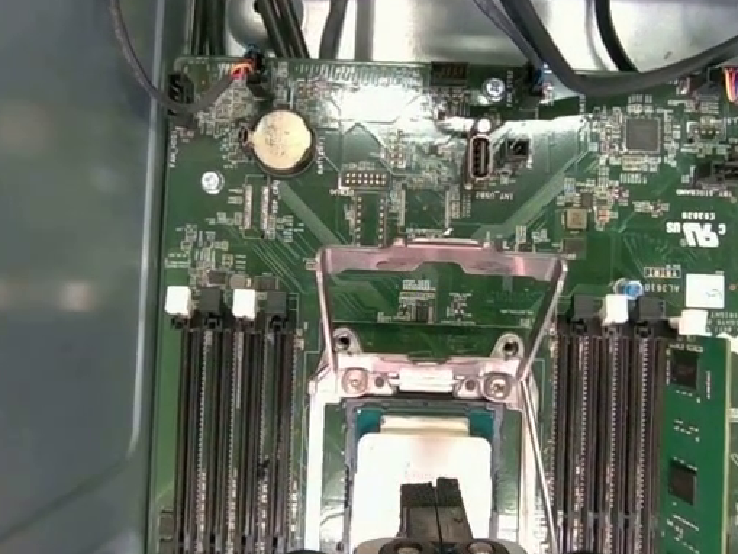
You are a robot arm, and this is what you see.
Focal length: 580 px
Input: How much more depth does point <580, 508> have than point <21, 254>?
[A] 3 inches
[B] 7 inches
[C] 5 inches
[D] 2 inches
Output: [D]
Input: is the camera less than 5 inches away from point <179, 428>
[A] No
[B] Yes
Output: [A]
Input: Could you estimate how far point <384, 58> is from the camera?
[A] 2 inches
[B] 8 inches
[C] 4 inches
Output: [B]
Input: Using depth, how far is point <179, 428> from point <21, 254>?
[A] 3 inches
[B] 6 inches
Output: [A]
